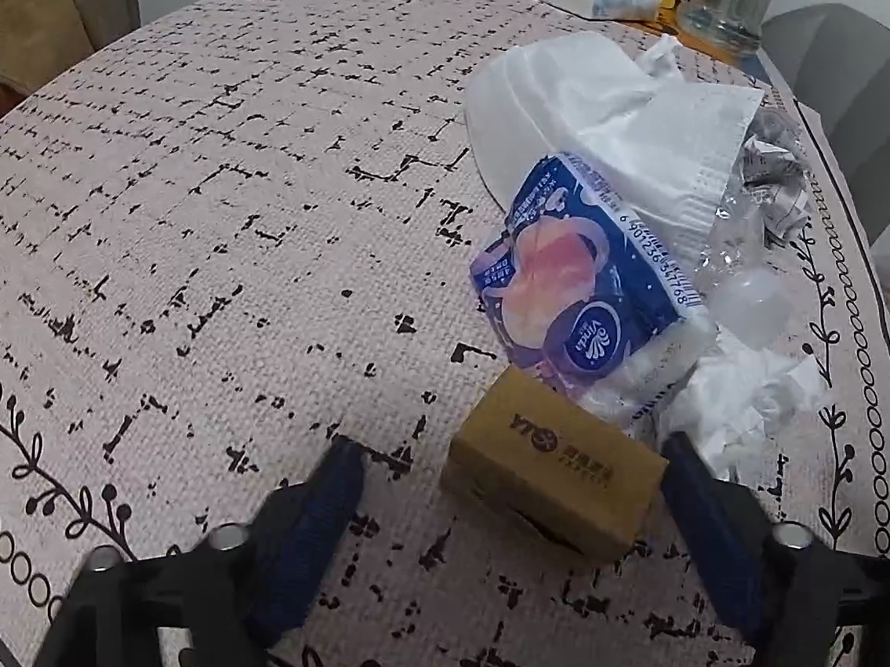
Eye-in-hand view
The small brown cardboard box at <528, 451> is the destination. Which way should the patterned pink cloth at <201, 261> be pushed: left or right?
right
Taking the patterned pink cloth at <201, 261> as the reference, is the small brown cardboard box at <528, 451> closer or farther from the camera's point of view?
closer
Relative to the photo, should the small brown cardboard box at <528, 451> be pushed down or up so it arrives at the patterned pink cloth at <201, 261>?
up
